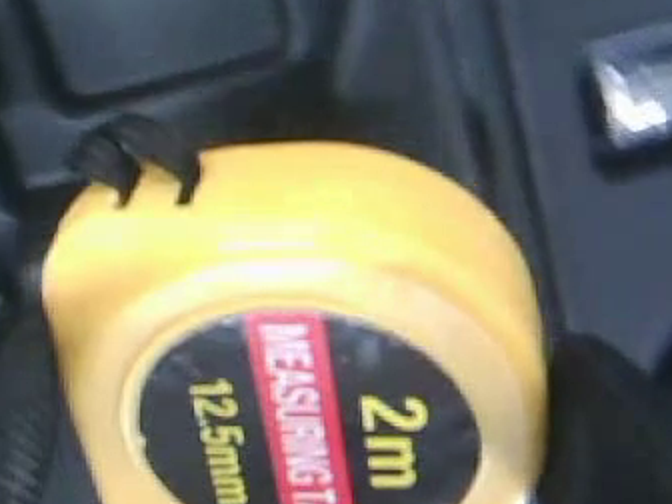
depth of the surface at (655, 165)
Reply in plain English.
It's roughly 16.1 cm from the lens.
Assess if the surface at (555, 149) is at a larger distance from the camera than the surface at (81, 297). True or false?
true
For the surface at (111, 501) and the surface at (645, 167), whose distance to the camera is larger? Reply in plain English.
That would be the surface at (645, 167).
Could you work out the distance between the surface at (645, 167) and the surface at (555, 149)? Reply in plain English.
I get 1.6 cm.
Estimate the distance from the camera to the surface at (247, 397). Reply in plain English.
Maybe 11.0 cm.
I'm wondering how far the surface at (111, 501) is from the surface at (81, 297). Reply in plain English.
About 2.6 cm apart.
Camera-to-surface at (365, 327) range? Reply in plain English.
About 10.4 cm from the camera.
